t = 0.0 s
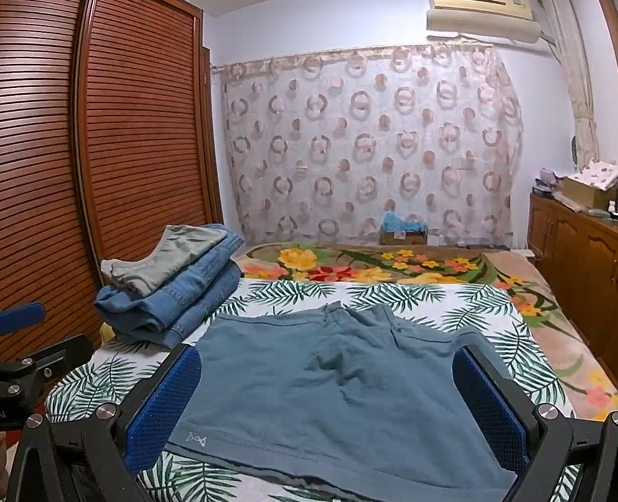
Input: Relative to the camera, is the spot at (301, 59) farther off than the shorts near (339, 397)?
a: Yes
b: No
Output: a
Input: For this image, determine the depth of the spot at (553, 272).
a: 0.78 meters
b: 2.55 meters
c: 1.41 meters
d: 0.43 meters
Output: c
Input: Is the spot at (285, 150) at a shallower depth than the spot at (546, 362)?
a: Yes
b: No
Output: b
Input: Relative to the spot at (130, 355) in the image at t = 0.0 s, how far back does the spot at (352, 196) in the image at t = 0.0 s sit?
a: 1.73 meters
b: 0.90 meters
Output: a
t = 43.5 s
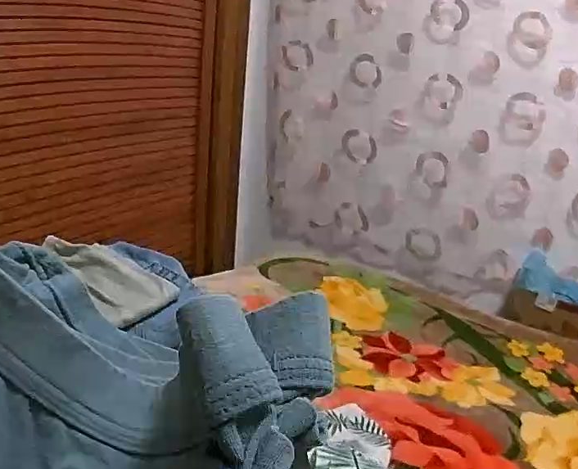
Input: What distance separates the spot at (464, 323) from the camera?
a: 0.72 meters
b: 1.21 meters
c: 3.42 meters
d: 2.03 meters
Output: b
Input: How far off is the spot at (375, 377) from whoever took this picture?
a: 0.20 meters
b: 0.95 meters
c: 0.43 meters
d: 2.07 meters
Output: b
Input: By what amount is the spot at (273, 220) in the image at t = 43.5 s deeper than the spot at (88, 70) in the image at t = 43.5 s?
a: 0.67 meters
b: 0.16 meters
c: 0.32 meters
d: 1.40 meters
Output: d
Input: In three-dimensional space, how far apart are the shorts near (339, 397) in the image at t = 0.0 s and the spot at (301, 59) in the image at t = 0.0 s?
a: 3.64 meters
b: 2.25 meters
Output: b
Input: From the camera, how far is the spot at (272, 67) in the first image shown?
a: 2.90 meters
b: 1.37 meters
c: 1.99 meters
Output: c
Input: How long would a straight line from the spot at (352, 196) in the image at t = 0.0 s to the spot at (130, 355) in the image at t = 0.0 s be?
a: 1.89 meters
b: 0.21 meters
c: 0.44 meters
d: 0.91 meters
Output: a
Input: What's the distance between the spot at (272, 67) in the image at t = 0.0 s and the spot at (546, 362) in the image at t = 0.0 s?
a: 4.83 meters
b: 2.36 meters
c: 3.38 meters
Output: b
